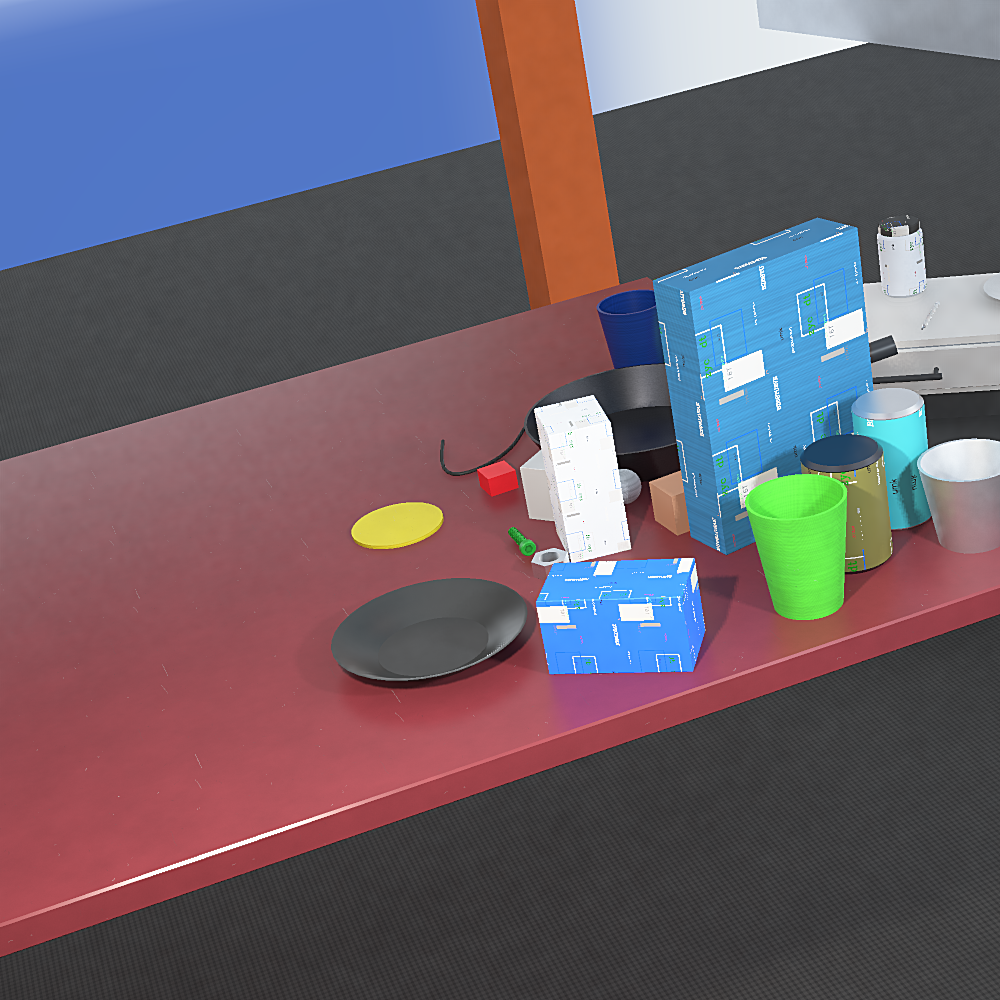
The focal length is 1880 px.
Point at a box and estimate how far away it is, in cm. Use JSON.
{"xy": [621, 616], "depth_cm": 159.8}
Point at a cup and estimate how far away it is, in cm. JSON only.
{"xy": [964, 501], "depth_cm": 167.3}
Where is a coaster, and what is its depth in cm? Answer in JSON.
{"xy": [397, 525], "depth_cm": 196.3}
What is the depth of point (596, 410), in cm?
180.2
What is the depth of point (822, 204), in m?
5.119
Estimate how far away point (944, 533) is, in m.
1.709
